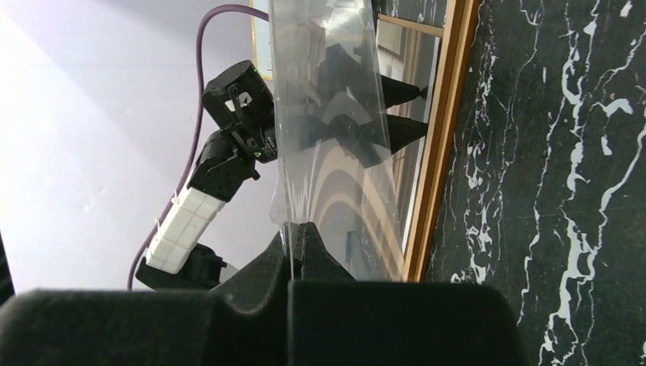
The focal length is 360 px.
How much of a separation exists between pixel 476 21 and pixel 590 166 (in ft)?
0.59

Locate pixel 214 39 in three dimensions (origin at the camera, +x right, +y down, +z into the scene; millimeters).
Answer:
(-259, -342, 858)

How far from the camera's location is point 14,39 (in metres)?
0.82

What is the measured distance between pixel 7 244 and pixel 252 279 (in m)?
1.23

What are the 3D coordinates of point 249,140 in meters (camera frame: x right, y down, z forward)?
(-0.089, -0.051, 0.435)

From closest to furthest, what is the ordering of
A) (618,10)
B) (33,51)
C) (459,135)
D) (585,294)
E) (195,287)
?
(618,10)
(585,294)
(459,135)
(195,287)
(33,51)

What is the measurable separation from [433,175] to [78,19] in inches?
34.81

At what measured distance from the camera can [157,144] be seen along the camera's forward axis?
0.92 m

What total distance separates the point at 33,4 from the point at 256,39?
1.673 ft

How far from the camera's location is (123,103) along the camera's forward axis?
883 millimetres

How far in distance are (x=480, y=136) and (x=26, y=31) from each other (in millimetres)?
1012

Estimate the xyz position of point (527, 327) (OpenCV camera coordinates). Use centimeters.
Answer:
(14.6, 10.4, 25.9)

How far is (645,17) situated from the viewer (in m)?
0.17

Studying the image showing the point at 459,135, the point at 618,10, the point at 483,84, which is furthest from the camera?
the point at 459,135

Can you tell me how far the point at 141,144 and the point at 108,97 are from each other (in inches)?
5.29

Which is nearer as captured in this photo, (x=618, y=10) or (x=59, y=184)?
(x=618, y=10)

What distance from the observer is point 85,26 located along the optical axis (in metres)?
0.82

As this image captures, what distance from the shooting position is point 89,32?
82.9 centimetres

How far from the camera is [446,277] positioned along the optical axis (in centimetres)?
39.0

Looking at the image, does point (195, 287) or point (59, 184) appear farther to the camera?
point (59, 184)

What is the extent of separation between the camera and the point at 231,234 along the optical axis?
1.01 m

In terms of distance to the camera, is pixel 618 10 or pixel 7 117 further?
pixel 7 117

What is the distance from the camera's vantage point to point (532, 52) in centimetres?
25.2
